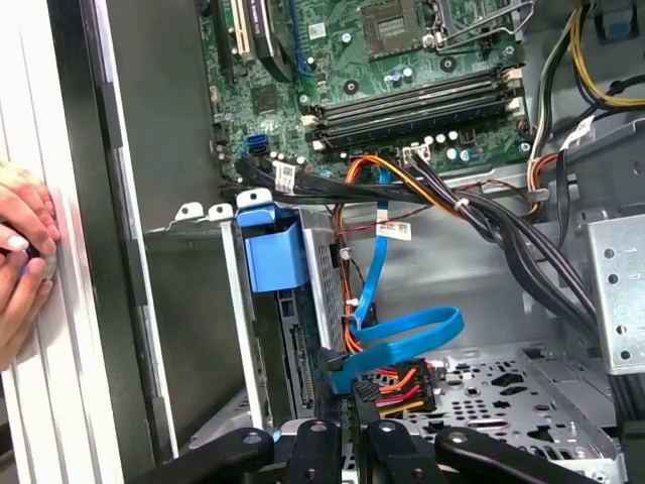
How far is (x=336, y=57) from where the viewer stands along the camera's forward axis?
1.051ft

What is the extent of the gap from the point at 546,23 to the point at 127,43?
28.7 centimetres

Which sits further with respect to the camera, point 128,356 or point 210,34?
point 210,34

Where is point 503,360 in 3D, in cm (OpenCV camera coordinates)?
(14.3, 8.9, 31.0)

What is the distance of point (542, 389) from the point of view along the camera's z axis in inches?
9.70

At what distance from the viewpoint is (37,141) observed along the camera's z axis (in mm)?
402

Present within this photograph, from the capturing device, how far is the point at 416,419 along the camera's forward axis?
0.773ft

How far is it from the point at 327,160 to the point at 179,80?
125 millimetres

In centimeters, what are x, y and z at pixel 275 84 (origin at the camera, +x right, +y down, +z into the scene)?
(-3.7, -13.5, 33.1)

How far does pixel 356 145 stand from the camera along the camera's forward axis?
311 millimetres

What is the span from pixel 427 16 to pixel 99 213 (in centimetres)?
27.4

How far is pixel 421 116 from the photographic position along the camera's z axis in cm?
29.9

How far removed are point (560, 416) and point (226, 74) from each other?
33.4 centimetres

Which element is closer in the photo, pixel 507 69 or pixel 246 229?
pixel 246 229

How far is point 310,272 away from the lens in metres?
0.195

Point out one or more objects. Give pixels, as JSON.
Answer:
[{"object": "flat blue data cable", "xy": [404, 342]}]

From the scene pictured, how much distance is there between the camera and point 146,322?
0.625 ft

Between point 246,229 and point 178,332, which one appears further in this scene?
point 178,332
